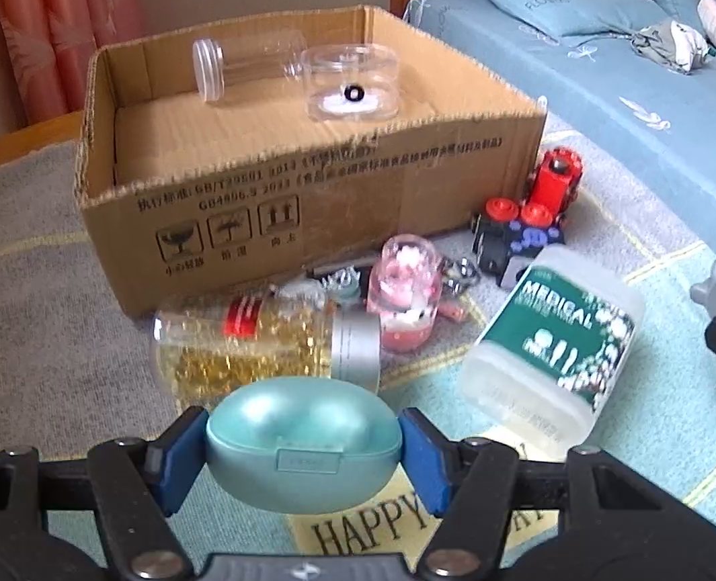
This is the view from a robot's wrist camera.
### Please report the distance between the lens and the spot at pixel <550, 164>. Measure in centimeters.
approximately 27.5 cm

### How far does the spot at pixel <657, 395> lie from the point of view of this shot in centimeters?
approximately 22.8 cm

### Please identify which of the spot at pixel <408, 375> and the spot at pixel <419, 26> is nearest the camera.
the spot at pixel <408, 375>

